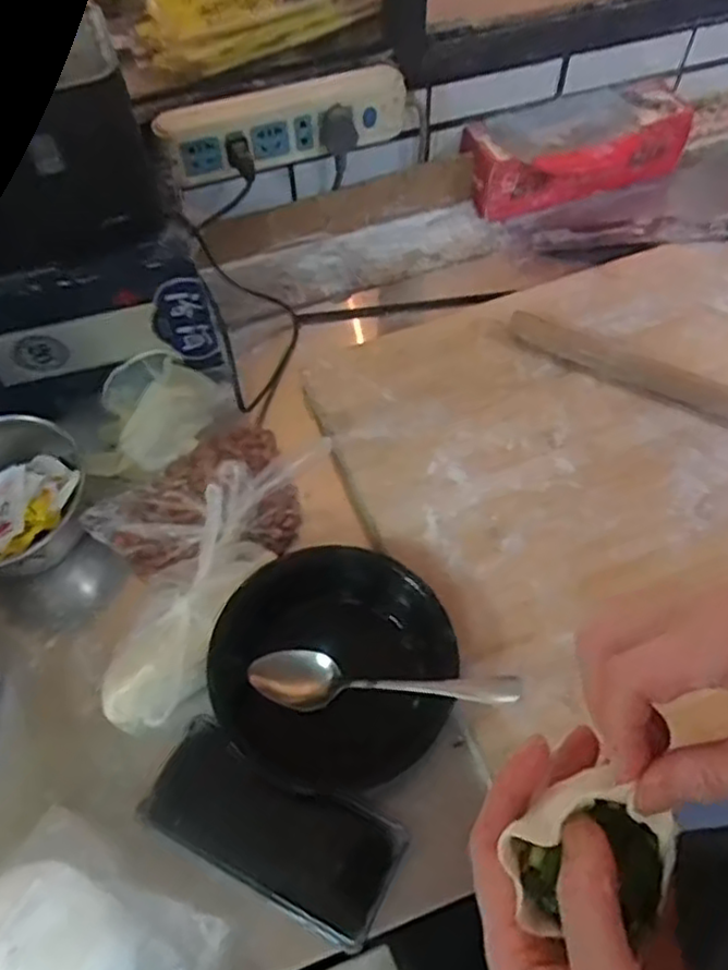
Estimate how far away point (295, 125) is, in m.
0.638
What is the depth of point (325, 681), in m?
0.501
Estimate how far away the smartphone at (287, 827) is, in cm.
48.3
